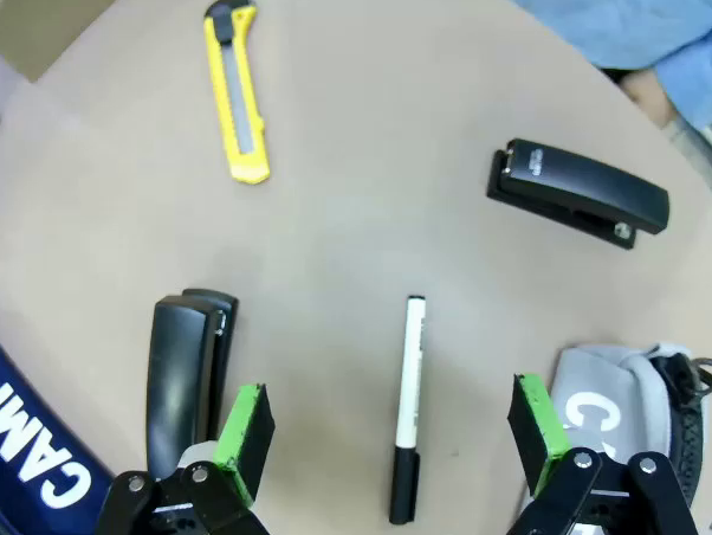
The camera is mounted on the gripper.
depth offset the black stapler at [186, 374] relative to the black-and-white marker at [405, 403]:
-2 inches
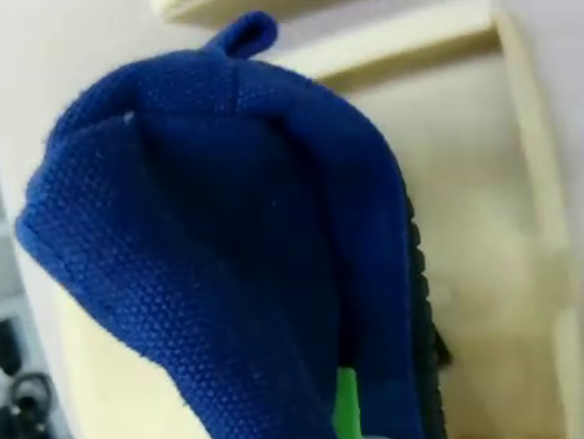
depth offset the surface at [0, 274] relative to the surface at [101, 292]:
82 inches
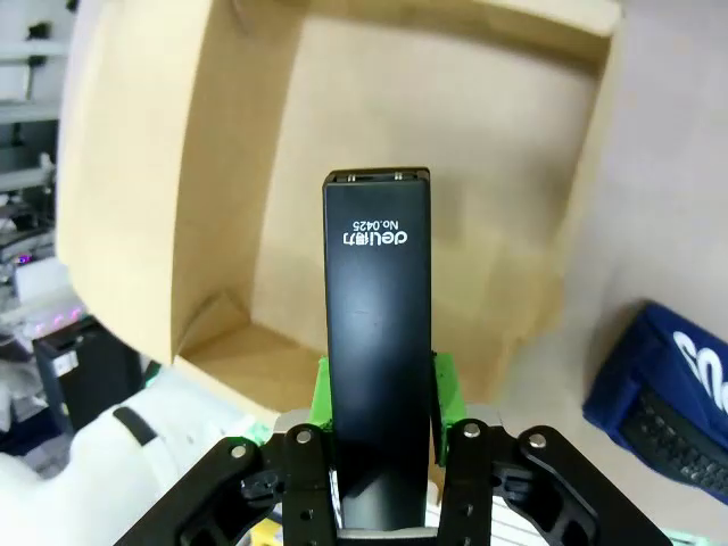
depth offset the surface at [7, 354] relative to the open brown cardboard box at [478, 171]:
53 inches
